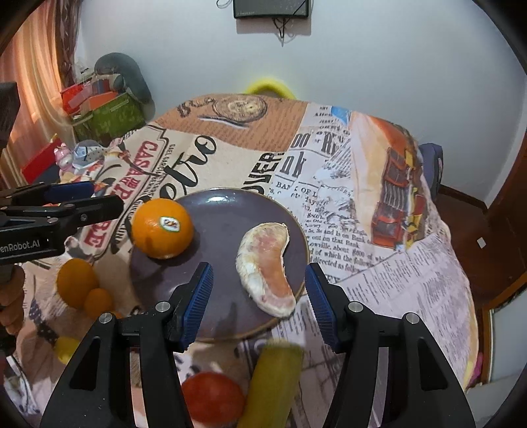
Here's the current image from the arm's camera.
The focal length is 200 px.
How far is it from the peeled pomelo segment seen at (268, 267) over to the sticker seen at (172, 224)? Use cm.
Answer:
10.0 centimeters.
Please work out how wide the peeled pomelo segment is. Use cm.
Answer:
4.4 centimeters.
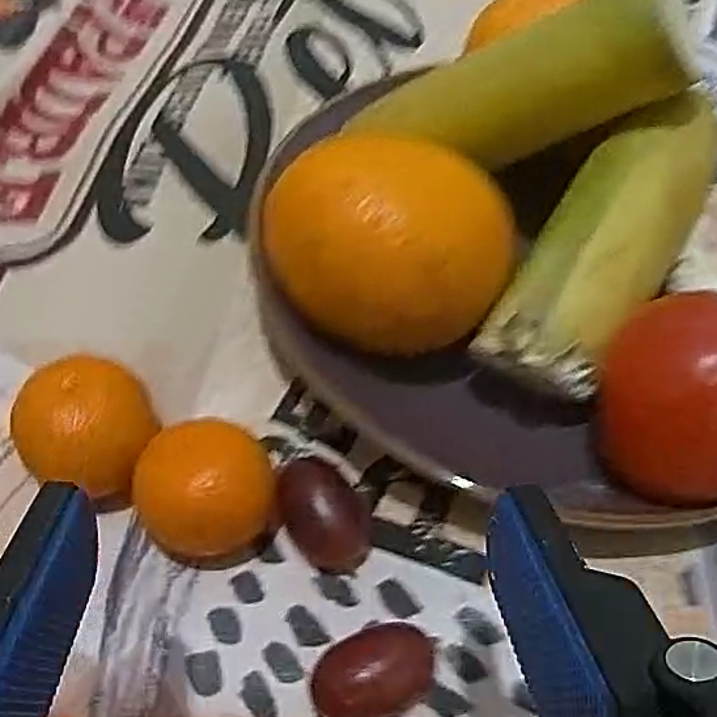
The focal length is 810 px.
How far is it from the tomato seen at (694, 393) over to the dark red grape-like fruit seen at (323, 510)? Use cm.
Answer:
8.8 centimeters.
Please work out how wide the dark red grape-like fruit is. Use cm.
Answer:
1.9 centimeters.
